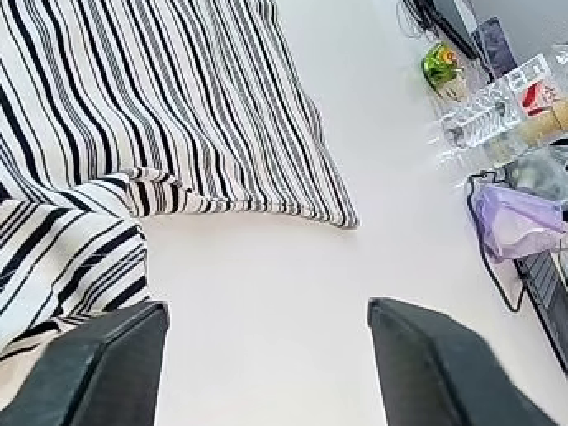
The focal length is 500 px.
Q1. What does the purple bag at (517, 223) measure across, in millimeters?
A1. It measures about 115 mm.

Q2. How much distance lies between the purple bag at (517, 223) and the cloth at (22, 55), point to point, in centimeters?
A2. Approximately 63.5 cm.

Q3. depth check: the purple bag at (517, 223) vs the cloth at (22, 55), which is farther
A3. My answer is the purple bag.

